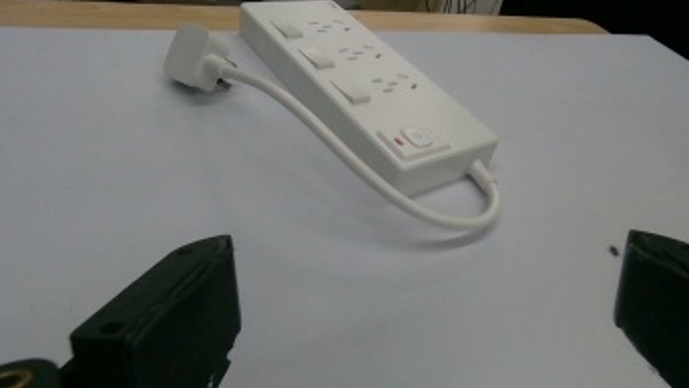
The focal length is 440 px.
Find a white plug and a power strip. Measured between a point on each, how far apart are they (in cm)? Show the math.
White plug: pixel (195, 57), depth ≈ 26.4 cm
Power strip: pixel (394, 117), depth ≈ 27.3 cm
Difference across the image ≈ 12.6 cm
Depth difference = 27.3 - 26.4 = 0.9 cm
Distance = sqrt(difference across the image^2 + depth difference^2) = sqrt(12.6^2 + 0.9^2) = 12.6 cm
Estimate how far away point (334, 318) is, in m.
0.195
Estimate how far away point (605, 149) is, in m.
0.360
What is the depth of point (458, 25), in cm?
53.6
